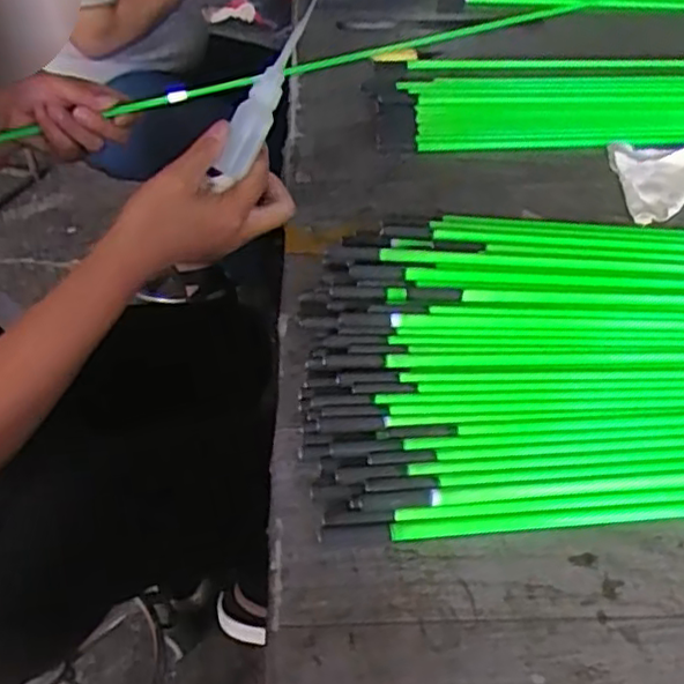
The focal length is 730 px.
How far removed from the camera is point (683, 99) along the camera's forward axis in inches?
30.49

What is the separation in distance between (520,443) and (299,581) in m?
0.15

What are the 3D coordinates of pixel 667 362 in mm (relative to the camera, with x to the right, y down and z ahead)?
(204, 13, 456)

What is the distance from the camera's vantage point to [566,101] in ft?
2.54

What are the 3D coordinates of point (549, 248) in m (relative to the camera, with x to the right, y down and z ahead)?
(0.152, -0.068, 0.535)

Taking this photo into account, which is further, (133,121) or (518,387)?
(133,121)

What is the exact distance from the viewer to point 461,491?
15.11 inches

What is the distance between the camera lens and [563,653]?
0.33 m

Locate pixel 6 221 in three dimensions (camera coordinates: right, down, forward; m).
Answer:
(-1.073, -0.385, 2.352)

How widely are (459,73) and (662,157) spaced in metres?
0.26

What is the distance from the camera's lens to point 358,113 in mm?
771

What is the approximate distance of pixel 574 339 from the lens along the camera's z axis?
0.47 m

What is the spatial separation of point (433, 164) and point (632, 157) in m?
0.18

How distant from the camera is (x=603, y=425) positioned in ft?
1.38

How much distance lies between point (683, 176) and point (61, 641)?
0.71 m

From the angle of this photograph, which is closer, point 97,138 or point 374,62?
point 97,138

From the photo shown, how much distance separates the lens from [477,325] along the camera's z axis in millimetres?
478

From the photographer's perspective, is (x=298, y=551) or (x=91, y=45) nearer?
(x=298, y=551)

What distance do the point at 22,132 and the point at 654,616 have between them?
63.2cm

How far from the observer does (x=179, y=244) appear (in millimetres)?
528

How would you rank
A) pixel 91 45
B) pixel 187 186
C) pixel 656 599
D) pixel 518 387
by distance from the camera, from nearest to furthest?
1. pixel 656 599
2. pixel 518 387
3. pixel 187 186
4. pixel 91 45

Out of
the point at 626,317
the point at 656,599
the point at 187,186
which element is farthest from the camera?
the point at 187,186

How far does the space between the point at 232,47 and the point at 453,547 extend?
5.143ft
